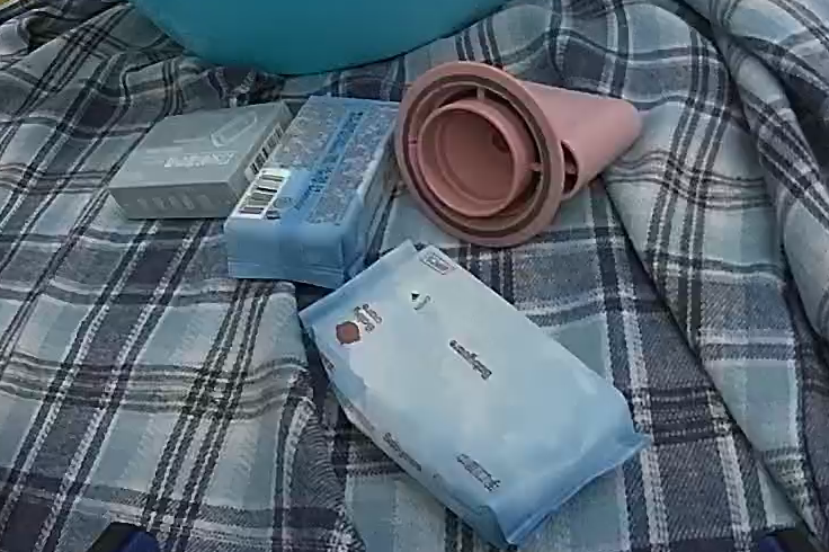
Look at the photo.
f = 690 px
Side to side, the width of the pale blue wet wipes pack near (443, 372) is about 5 cm.
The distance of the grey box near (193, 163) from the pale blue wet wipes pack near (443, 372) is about 13 cm.
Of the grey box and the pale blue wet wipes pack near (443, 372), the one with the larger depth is the grey box.
